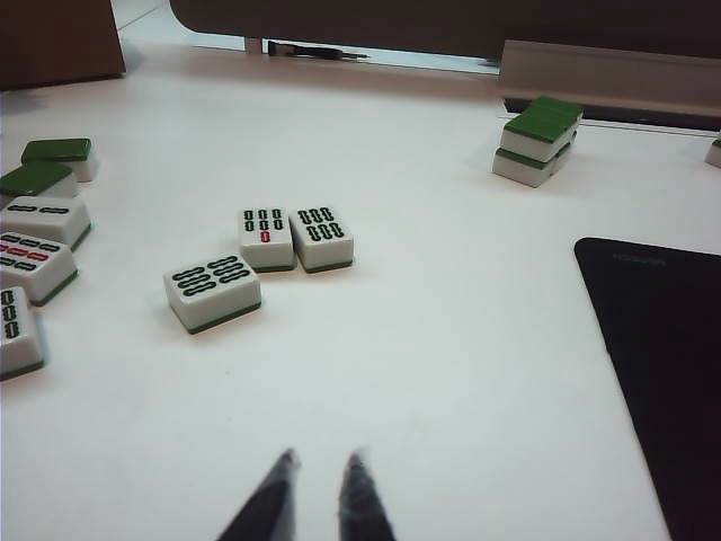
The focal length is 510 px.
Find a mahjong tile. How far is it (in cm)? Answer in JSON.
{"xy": [211, 292], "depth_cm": 27.2}
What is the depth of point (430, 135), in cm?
51.6
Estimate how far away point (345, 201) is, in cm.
40.1
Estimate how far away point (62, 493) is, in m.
0.20
